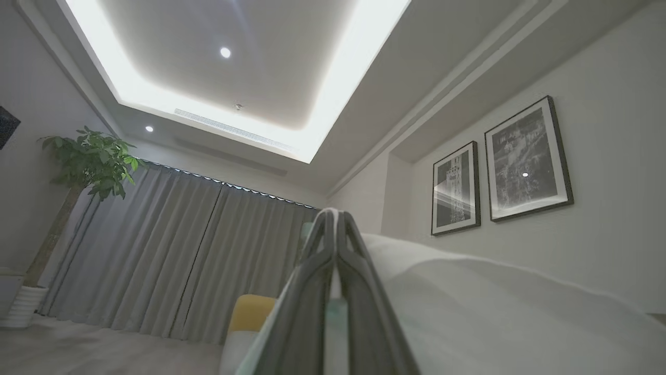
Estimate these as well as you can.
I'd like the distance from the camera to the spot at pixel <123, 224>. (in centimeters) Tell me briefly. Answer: The estimated depth of the spot at pixel <123, 224> from the camera is 301.0 cm.
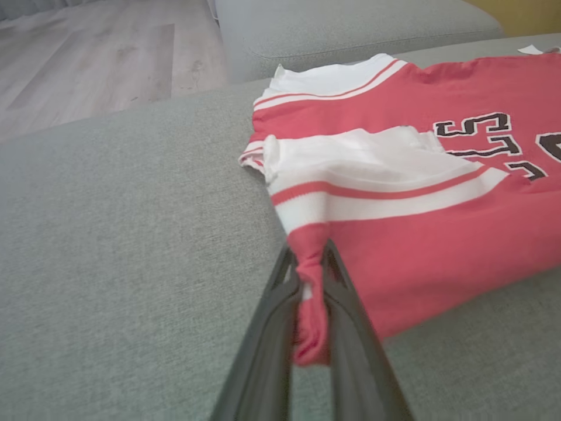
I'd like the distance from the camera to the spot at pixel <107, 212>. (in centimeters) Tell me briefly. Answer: The estimated depth of the spot at pixel <107, 212> from the camera is 20.7 cm.
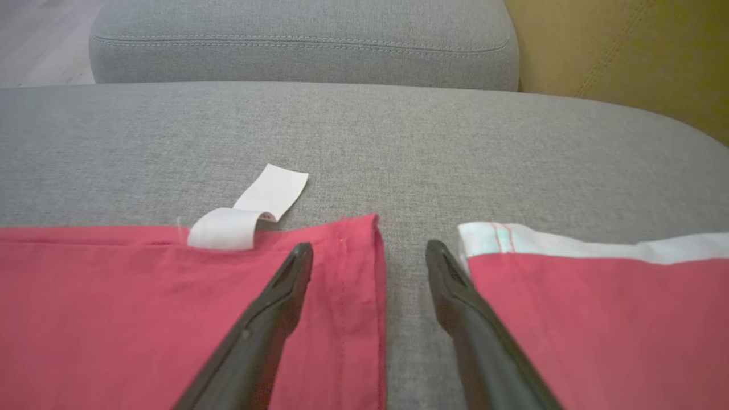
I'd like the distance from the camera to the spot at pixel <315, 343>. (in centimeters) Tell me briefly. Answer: The estimated depth of the spot at pixel <315, 343> from the camera is 9.9 cm.
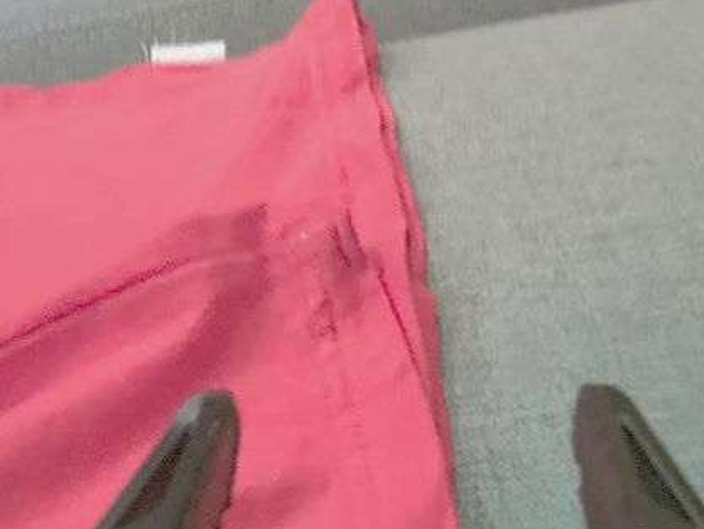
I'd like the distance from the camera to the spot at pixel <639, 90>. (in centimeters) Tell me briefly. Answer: The estimated depth of the spot at pixel <639, 90> from the camera is 22.8 cm.
